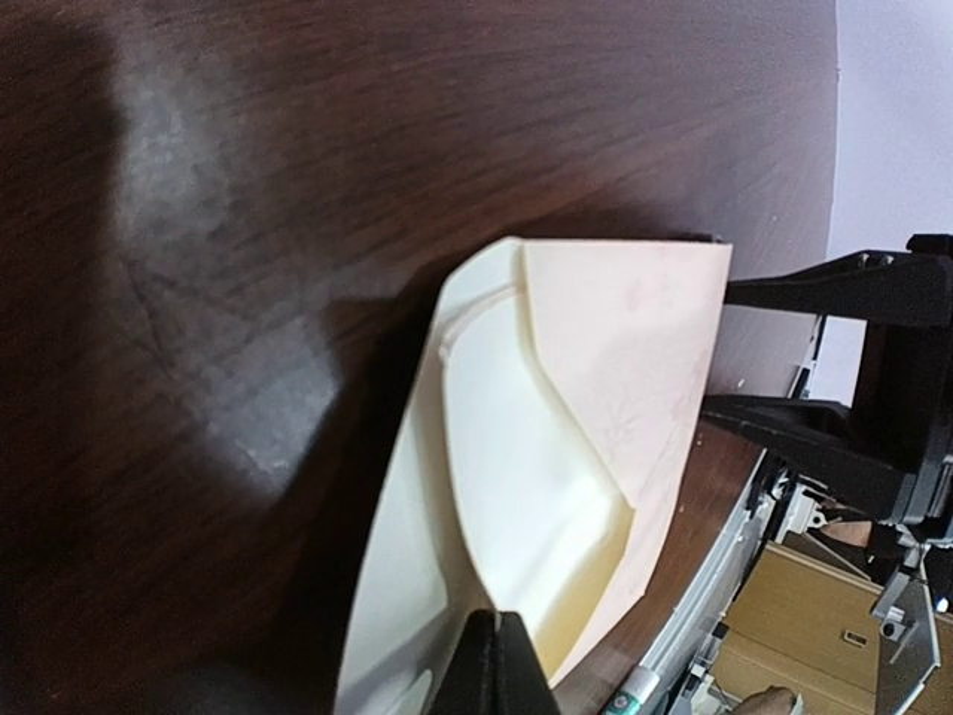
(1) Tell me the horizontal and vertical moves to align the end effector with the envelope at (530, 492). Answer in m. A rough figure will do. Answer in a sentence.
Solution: To line the gripper up with the envelope at (530, 492), it should move 0.01 m to the right and 0.02 m up.
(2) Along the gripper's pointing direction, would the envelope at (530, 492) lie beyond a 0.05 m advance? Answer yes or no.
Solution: no
